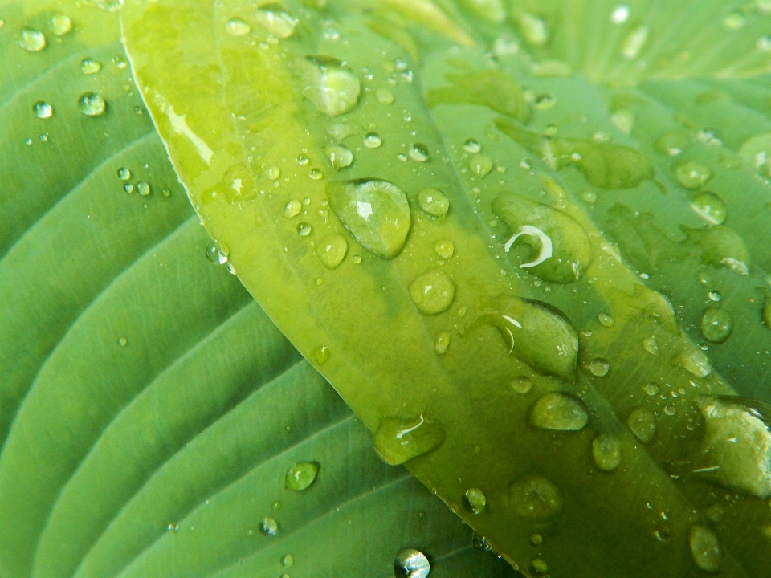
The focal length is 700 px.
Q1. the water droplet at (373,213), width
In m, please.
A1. 0.007 metres

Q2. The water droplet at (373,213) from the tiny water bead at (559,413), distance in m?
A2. 0.028 metres

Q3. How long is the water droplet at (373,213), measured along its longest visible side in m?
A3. 0.010 metres

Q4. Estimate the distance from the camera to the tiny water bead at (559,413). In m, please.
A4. 0.069 metres

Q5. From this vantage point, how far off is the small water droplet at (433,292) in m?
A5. 0.071 metres

